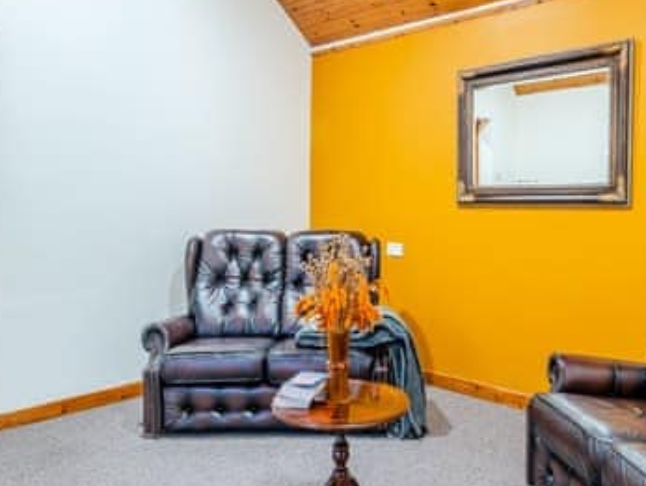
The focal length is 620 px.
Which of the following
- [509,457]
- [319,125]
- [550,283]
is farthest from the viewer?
[319,125]

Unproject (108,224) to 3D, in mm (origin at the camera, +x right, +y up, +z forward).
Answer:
(-1415, 125, 4196)

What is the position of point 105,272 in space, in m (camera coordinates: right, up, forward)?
(-1.44, -0.20, 4.19)

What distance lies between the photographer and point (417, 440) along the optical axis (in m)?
3.49

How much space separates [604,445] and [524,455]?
121 cm

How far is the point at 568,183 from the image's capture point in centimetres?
376

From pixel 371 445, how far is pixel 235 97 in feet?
9.48

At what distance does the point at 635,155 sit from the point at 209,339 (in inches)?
110

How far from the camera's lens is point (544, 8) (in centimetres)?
382

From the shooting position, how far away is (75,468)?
3.18 metres

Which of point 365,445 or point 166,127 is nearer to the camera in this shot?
point 365,445

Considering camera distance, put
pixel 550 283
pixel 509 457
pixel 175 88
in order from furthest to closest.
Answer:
pixel 175 88, pixel 550 283, pixel 509 457

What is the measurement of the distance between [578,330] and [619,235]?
25.1 inches

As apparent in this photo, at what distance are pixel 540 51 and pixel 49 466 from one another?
3689 millimetres

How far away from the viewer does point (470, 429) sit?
3.66 metres

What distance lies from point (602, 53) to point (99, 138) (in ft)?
10.5

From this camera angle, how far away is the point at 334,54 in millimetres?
5236

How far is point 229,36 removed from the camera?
15.9 ft

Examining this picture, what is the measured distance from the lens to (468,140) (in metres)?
4.24

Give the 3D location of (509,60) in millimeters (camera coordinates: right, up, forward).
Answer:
(1238, 1208, 4008)

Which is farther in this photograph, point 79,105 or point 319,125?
point 319,125

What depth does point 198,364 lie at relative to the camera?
353 centimetres

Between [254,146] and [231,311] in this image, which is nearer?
[231,311]
